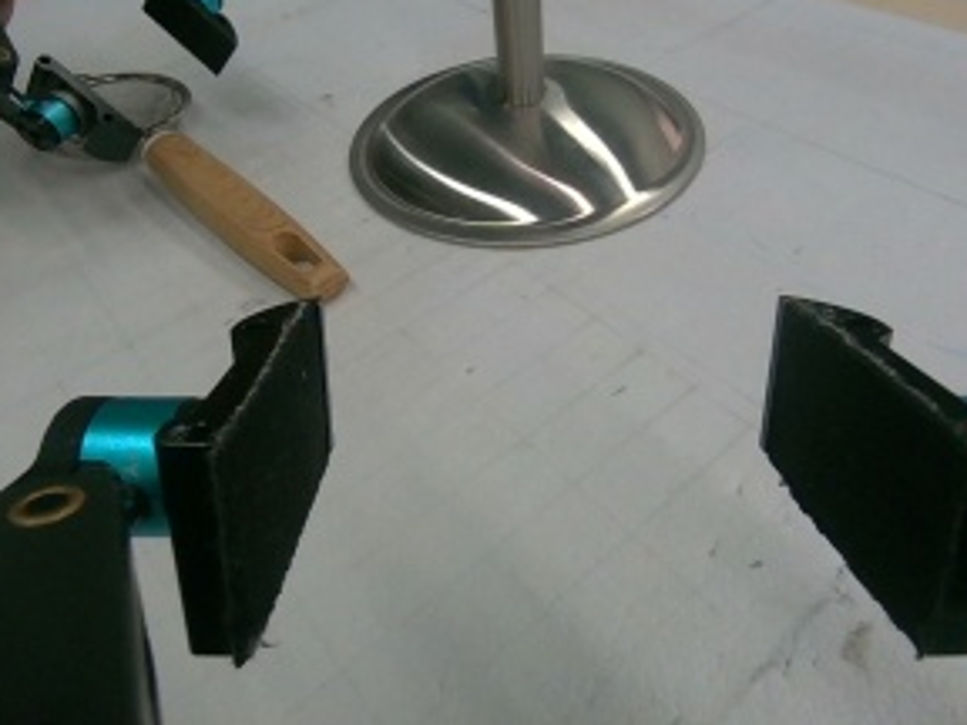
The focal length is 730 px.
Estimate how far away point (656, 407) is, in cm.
20.5
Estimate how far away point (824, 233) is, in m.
0.251
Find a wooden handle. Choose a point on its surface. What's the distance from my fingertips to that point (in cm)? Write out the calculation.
Where the fingertips would meet: at (530, 364), depth ≈ 11.2 cm
Wooden handle: at (223, 199), depth ≈ 26.9 cm
Ahead = object depth − fingertip depth = 26.9 − 11.2 = 15.7 cm
Right of the fingertips ≈ -10.1 cm
Down from the fingertips ≈ -5.1 cm
Straight-line distance = √(ahead² + right² + down²) = √(15.7² + (-10.1)² + (-5.1)²) = 19.4 cm
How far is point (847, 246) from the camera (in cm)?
24.5
